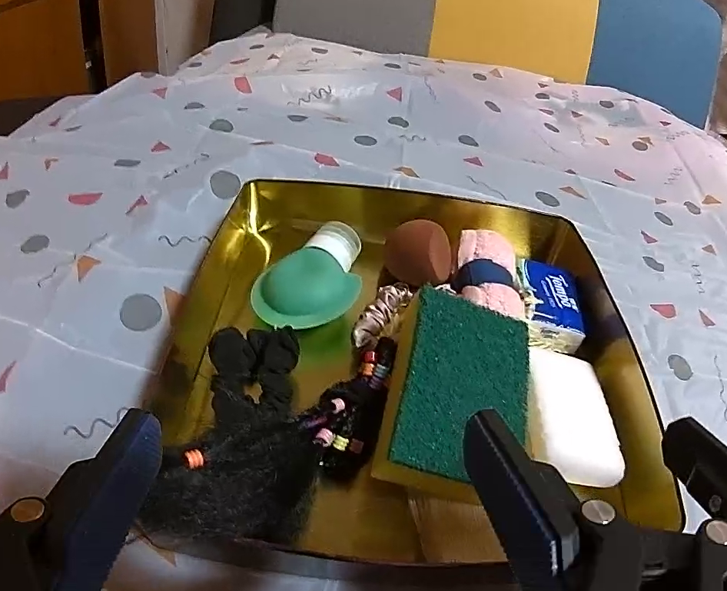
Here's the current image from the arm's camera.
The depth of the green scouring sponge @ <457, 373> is 0.226 meters.
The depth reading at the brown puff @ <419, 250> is 0.312 meters.
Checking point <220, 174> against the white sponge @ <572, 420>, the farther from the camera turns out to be point <220, 174>.
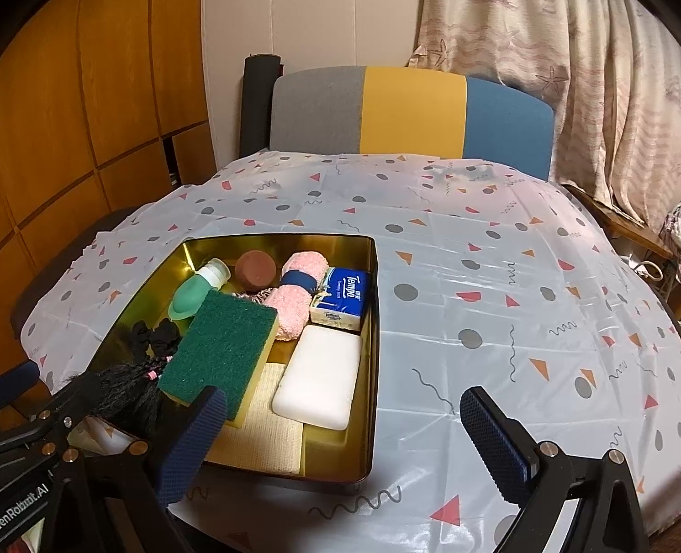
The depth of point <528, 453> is 0.055 meters.
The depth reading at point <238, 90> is 1.169 meters.
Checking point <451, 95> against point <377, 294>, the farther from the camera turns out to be point <451, 95>.
